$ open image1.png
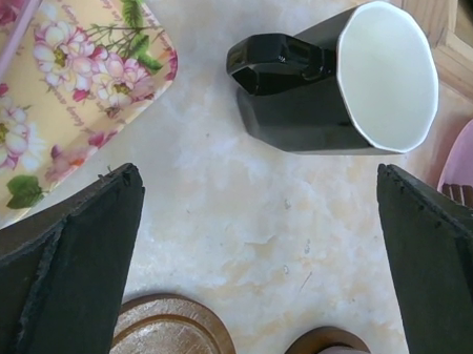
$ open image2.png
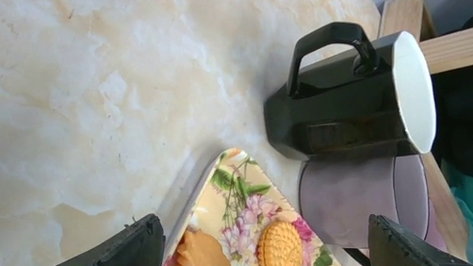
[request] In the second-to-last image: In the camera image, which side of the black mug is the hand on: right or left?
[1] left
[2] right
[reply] 1
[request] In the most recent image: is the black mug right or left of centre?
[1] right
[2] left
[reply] 1
